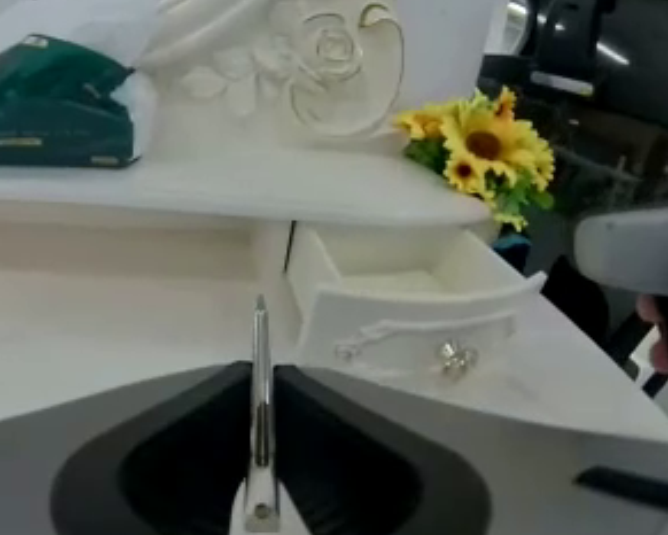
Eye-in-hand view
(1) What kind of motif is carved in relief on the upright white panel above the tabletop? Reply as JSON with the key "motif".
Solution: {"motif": "floral"}
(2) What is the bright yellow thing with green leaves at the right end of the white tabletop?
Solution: A bunch of sunflowers
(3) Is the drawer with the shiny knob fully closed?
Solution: No, the drawer is pulled open.
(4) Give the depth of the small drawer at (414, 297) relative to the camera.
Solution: 18.6cm.
